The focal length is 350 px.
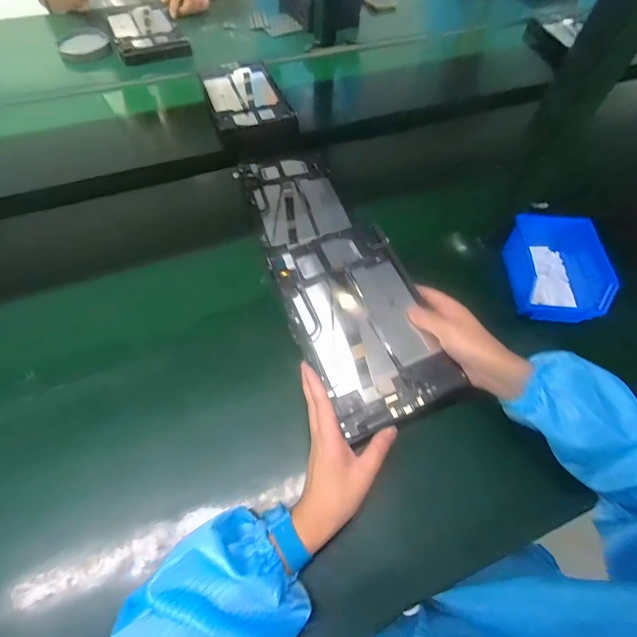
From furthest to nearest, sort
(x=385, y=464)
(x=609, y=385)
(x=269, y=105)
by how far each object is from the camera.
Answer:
(x=269, y=105) > (x=385, y=464) > (x=609, y=385)

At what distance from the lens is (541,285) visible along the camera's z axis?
0.50 m

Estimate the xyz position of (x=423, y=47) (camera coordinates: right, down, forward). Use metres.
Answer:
(0.415, -1.067, 1.397)

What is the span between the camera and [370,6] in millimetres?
1072

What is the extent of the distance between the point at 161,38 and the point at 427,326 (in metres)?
0.92

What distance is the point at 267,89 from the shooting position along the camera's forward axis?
0.75 meters

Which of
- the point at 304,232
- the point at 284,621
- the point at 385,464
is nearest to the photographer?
the point at 284,621

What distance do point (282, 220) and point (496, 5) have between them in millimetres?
1230

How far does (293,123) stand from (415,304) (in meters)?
0.50

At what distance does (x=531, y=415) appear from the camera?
35.1 centimetres

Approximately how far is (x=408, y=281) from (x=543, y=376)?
17.6 centimetres

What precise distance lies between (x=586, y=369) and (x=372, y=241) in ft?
0.89

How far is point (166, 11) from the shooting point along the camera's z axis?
913mm

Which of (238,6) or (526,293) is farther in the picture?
(238,6)

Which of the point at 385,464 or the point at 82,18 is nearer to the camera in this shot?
the point at 385,464

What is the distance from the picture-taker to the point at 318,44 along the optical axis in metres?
0.90

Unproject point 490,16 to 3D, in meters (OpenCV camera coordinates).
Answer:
(0.579, -1.019, 1.196)

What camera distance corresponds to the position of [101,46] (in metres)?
0.84

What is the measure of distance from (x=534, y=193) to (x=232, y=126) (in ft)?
1.88

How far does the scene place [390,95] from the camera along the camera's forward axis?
1.61m

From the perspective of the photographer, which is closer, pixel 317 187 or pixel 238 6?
pixel 317 187

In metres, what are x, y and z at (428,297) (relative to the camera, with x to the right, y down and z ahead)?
(0.131, -0.026, 0.423)

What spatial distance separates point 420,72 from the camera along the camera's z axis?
1485mm
